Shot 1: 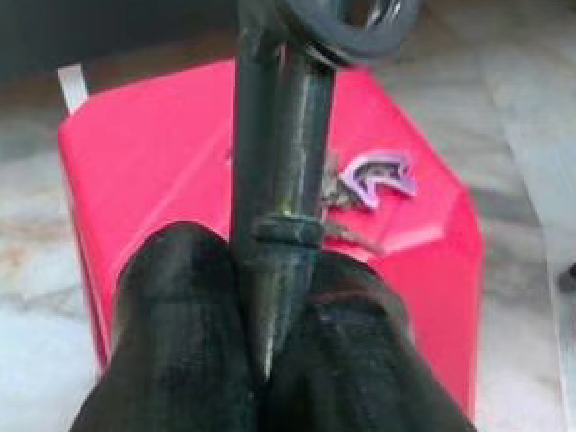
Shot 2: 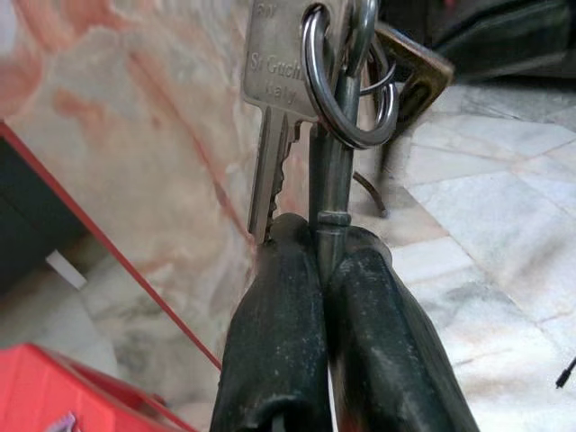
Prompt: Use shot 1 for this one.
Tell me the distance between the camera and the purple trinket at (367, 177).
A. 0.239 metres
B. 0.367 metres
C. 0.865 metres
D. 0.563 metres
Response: D.

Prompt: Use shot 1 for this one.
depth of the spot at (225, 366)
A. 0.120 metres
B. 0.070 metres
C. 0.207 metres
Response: B.

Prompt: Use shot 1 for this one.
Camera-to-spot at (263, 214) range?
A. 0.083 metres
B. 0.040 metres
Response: A.

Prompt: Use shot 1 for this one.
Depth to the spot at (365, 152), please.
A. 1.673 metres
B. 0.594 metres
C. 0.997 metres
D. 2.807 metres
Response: B.

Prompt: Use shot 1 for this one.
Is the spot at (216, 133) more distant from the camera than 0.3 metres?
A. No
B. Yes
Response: B.

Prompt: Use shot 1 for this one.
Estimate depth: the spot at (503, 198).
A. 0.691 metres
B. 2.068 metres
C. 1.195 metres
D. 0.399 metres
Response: C.

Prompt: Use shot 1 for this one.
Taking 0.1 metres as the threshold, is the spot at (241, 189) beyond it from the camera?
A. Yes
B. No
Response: B.

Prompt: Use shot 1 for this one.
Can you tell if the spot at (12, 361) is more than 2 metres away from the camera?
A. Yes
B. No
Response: B.

